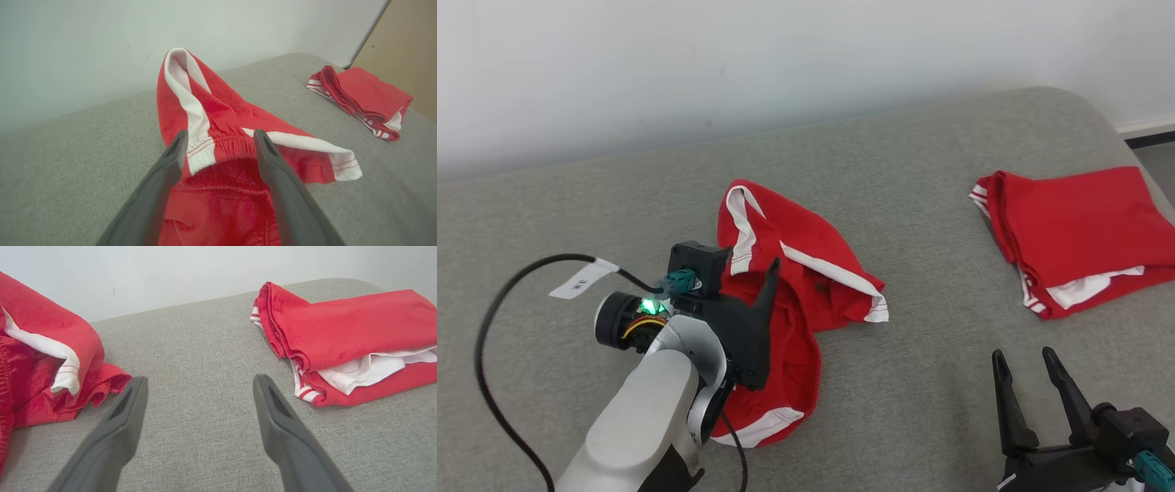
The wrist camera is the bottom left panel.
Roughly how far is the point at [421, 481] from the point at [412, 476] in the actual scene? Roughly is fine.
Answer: 5 millimeters
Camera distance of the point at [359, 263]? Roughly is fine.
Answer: 602 millimeters
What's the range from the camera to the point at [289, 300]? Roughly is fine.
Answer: 307 millimeters
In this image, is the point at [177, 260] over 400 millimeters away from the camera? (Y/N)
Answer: Y
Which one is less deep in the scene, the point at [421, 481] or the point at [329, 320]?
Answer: the point at [421, 481]
